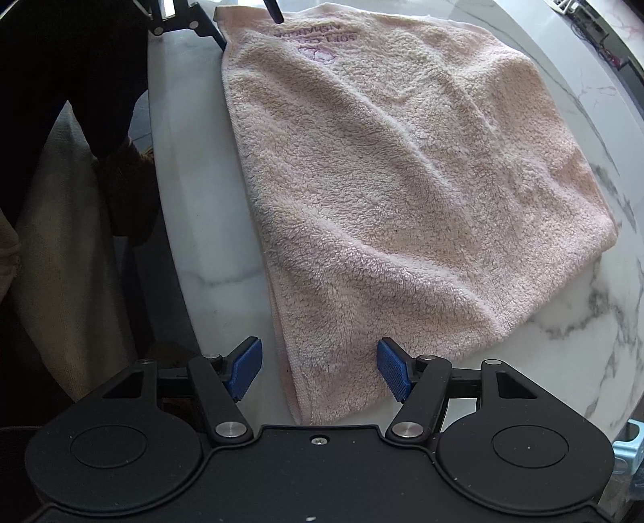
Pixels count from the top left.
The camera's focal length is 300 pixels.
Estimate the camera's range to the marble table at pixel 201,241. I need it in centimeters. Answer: about 15.3 cm
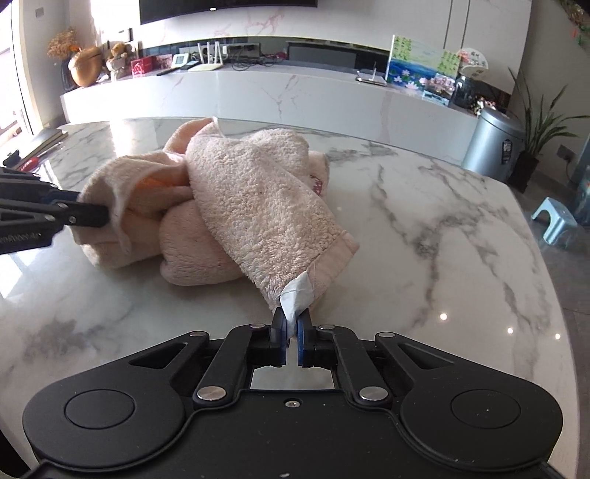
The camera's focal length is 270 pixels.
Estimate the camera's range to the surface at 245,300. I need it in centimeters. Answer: about 21.3 cm
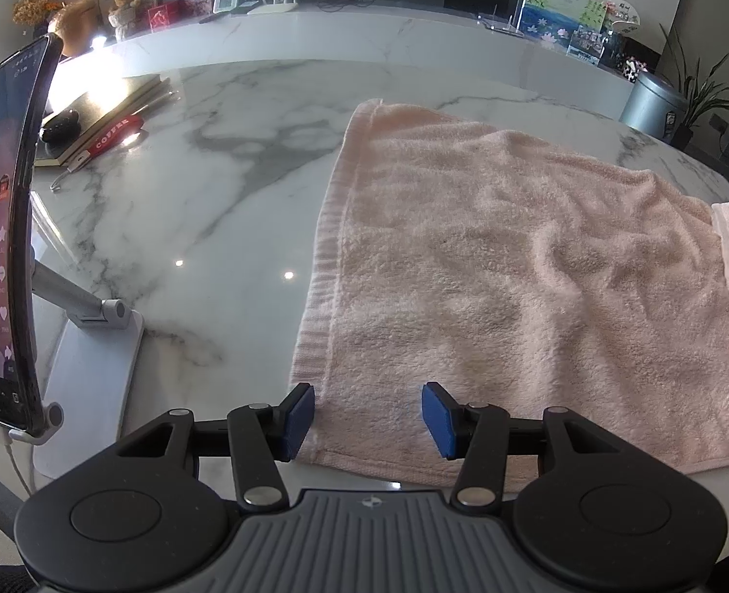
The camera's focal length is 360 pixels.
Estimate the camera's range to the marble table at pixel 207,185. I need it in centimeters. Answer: about 25.3 cm
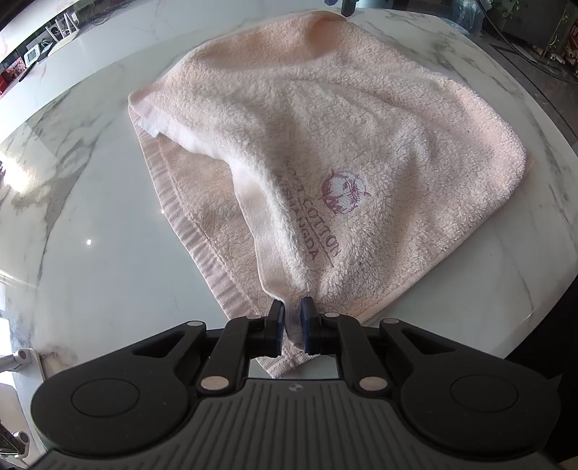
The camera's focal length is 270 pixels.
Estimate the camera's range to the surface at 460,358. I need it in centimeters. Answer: about 6.1 cm
